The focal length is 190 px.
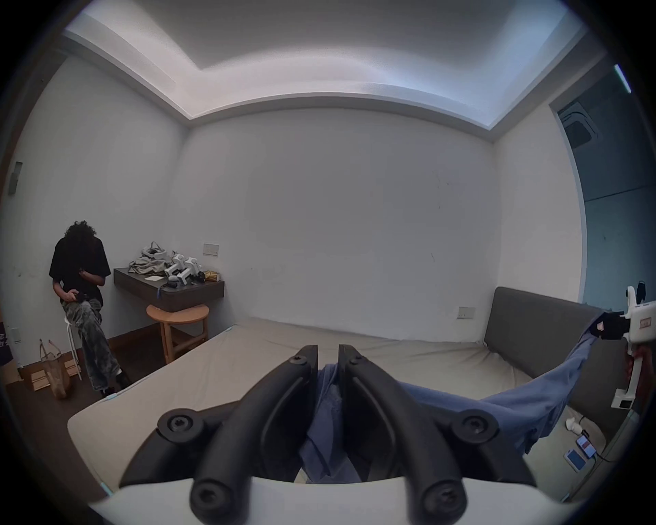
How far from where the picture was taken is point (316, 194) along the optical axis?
1394 mm

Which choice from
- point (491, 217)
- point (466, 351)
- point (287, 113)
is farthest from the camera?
point (287, 113)

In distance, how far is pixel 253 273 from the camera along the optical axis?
1.466 metres

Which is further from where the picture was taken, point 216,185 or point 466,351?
point 216,185

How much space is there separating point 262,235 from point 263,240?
1.58 inches

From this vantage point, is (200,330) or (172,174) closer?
(200,330)

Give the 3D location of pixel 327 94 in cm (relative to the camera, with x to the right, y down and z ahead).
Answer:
(-0.4, -139.6, 120.7)

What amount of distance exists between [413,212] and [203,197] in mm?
1823

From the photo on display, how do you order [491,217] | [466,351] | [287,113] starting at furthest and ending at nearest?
[287,113] > [491,217] > [466,351]

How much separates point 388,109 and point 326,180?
2.848 ft

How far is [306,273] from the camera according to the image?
55.84 inches

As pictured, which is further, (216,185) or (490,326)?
(216,185)

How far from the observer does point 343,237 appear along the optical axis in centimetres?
138.2

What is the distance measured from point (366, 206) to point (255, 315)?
1.224 m

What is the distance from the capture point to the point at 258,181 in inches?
56.73

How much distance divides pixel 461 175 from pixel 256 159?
1.735 meters

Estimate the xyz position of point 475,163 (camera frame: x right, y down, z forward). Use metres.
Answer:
(1.299, -0.883, 1.235)

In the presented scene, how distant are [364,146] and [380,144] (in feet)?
0.434

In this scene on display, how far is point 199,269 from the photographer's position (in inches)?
49.53

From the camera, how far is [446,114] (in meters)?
1.109

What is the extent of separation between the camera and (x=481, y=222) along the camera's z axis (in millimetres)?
1252

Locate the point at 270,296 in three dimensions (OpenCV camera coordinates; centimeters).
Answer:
(-45.1, 25.6, 145.5)

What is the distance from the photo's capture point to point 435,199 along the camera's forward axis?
129.9cm
